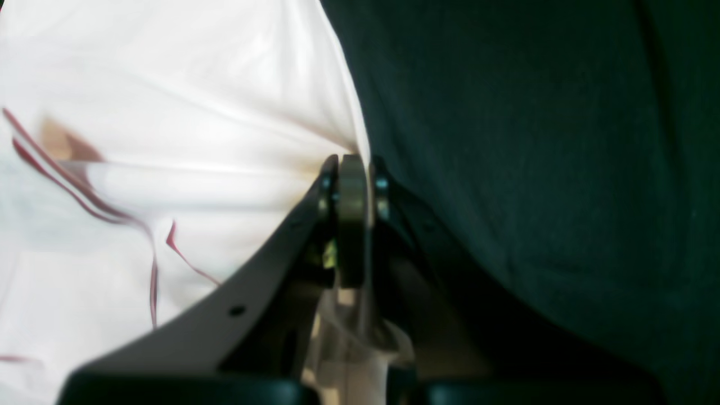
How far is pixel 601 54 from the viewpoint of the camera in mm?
152

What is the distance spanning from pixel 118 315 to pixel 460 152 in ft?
0.62

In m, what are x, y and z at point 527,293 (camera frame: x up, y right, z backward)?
(-0.047, 0.085, -0.158)

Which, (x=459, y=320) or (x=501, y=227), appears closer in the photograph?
(x=459, y=320)

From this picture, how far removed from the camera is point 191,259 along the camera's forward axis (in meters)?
0.14

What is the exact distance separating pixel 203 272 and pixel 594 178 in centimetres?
19.7

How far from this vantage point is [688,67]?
0.15 meters

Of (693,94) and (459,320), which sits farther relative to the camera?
(693,94)

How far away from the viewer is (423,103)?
0.16m

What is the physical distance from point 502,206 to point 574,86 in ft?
0.23

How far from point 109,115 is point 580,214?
0.769ft

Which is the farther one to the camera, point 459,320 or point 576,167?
point 576,167

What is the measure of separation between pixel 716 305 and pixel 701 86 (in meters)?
0.11

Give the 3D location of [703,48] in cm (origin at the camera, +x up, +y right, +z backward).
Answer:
(7.7, 17.0, -14.9)

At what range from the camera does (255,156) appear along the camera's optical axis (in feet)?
0.47

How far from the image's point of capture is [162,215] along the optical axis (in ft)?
0.47

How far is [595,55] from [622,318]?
0.437ft

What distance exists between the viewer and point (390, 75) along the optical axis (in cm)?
15.8

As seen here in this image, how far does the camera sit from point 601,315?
0.16 m

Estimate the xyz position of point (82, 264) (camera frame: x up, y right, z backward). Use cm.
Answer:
(-3.0, -13.9, -15.2)

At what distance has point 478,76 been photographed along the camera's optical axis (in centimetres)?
15.6
